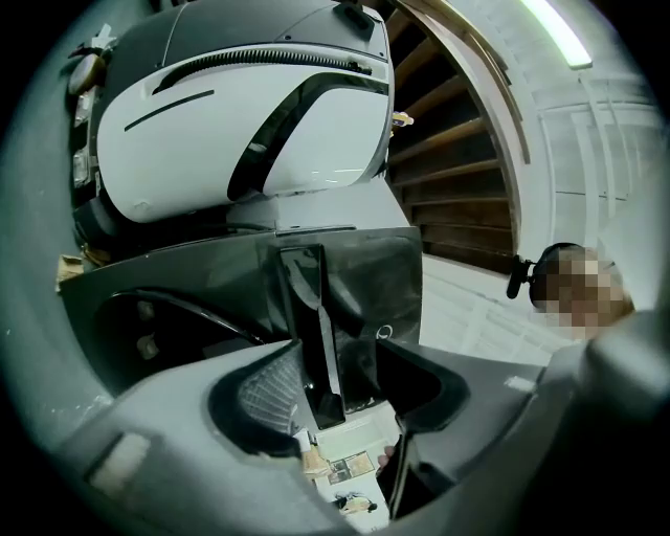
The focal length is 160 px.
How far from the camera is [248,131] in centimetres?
25.4

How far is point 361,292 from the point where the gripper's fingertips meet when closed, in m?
0.036

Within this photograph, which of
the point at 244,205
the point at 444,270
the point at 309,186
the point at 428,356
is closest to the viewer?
the point at 428,356

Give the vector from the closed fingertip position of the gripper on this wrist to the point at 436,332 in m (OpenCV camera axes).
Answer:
(1.561, 1.033, 2.040)

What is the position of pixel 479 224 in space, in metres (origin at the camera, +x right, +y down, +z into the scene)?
(1.239, -0.342, 1.072)

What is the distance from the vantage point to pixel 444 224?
1468 millimetres

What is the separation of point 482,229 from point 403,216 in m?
0.937

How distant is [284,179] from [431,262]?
1996 mm

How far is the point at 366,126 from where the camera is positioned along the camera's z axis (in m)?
0.331

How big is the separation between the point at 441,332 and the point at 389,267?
8.866ft

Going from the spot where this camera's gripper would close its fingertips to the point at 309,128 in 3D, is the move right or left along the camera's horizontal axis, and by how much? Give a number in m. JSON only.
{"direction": "left", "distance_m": 0.073}

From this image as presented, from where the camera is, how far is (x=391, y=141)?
51.42 inches

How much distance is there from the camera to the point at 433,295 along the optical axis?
7.087 feet

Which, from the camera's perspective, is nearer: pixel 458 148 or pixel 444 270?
pixel 458 148

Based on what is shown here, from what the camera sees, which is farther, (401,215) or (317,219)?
(401,215)

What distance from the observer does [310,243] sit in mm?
99

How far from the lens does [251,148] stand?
11.21 inches

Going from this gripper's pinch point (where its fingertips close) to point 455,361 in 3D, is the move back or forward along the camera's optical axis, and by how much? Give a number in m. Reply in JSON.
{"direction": "back", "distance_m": 0.058}

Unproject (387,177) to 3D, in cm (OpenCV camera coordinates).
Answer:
(59.4, -101.1, 166.2)

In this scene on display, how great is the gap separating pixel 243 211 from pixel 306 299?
1.708 m

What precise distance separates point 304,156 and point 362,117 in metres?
0.184

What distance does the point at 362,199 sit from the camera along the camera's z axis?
1.690 meters

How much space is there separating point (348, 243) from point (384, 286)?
4.0 centimetres

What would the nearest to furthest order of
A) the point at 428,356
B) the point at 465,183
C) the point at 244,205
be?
the point at 428,356
the point at 465,183
the point at 244,205

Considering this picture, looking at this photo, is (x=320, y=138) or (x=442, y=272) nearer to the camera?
(x=320, y=138)

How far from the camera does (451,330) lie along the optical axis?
1870mm

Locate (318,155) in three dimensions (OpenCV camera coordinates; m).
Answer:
(-0.046, -0.279, 0.357)
